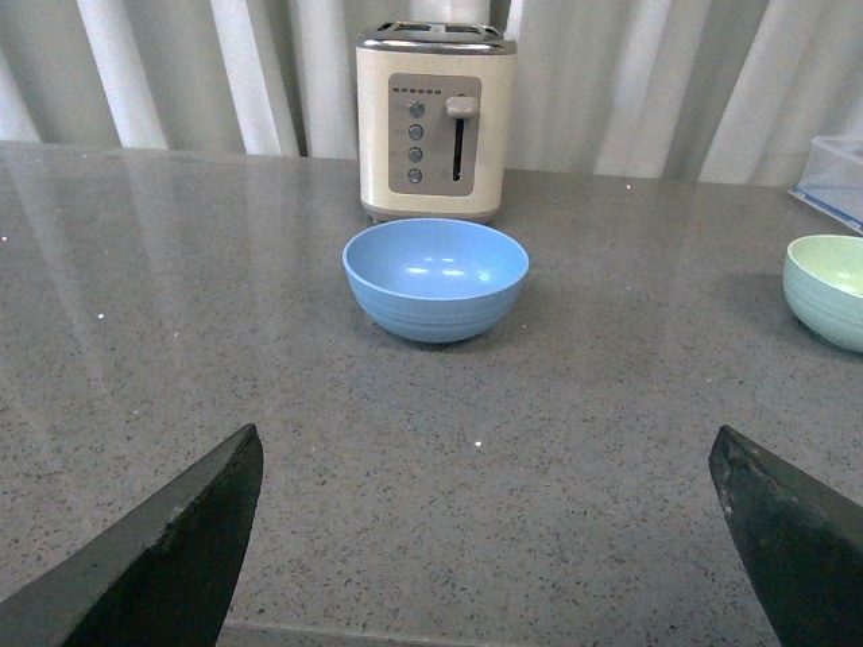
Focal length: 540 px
### Are the gripper fingertips closer than 17cm to the blue bowl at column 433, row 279?
no

